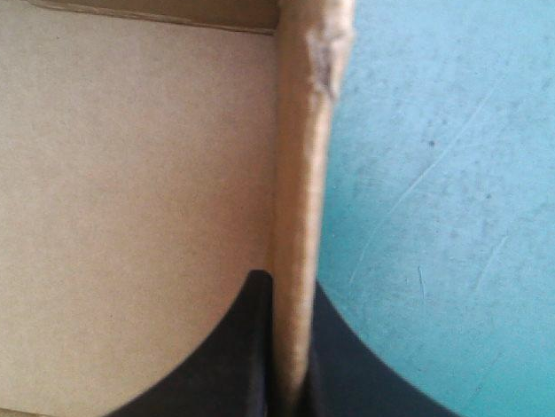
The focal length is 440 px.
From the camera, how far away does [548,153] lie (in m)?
0.170

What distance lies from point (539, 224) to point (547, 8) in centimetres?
8.1

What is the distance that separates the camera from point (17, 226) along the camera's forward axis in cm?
17.4

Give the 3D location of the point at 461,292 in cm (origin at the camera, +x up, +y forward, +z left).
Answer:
(-3.4, 18.2, -7.5)

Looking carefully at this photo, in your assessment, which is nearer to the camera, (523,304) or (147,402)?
(147,402)

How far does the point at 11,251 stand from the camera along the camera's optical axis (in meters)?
0.176

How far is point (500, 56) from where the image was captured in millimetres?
163

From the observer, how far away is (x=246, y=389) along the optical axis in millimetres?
68

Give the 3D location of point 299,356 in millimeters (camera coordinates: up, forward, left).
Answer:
(-27, 83, -4)

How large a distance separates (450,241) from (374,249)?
30mm

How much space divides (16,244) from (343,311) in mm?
134

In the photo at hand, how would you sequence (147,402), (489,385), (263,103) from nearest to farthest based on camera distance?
(147,402)
(263,103)
(489,385)

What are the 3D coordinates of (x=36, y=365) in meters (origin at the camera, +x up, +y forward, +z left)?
(-0.065, 0.187, 0.100)

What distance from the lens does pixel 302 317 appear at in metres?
0.092

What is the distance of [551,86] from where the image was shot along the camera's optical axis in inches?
6.47

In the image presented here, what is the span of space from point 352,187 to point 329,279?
3.9 cm

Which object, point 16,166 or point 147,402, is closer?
point 147,402

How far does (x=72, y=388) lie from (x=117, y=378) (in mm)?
20

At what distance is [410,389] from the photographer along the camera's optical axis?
70 millimetres

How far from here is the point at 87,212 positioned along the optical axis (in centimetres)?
17.2

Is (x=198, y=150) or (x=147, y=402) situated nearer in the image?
(x=147, y=402)

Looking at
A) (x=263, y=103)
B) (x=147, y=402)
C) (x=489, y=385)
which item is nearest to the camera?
(x=147, y=402)

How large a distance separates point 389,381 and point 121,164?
13.0cm
